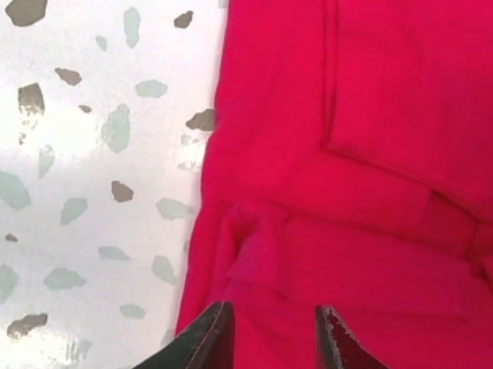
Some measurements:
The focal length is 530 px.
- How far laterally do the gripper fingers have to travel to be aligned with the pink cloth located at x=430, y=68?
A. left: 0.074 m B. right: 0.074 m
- B
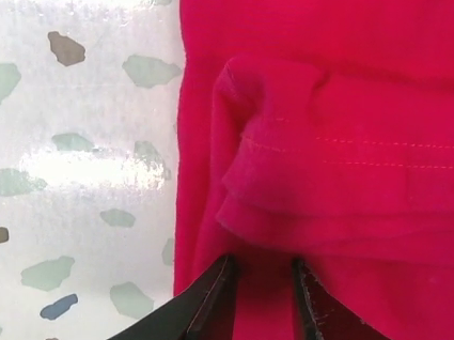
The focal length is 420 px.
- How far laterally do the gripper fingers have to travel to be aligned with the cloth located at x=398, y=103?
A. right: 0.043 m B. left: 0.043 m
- A
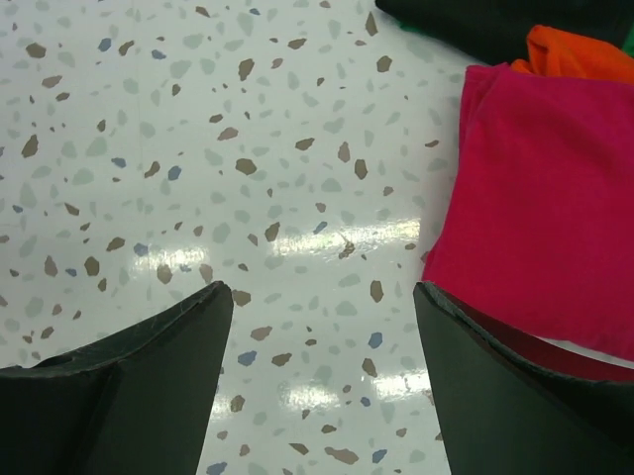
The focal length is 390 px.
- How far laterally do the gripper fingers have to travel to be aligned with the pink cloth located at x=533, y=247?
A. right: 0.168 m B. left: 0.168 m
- A
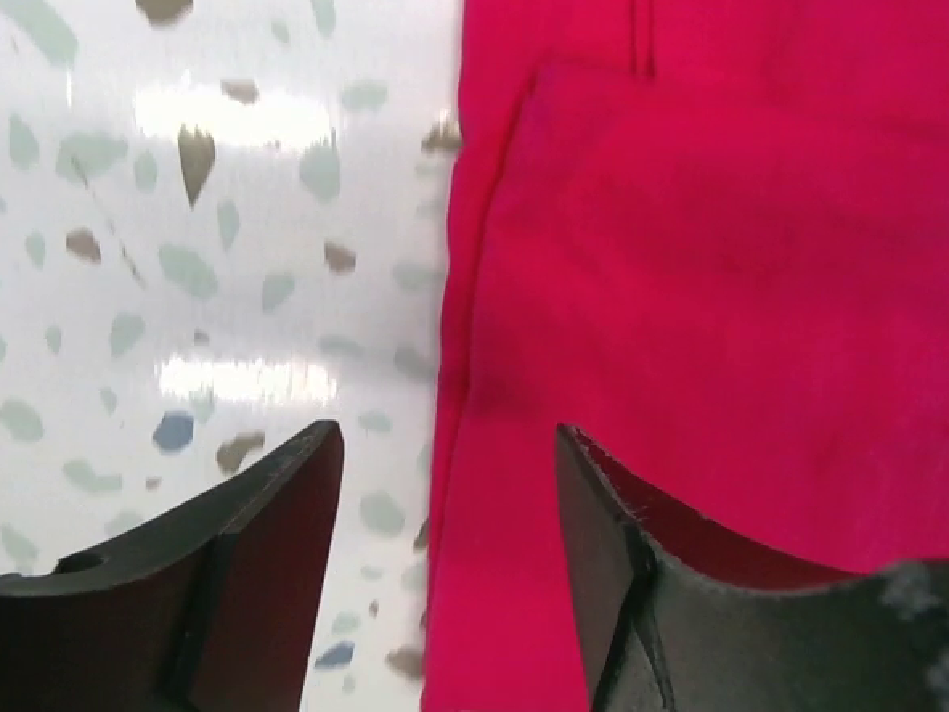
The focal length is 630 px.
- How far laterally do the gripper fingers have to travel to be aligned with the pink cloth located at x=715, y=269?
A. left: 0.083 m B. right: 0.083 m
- B
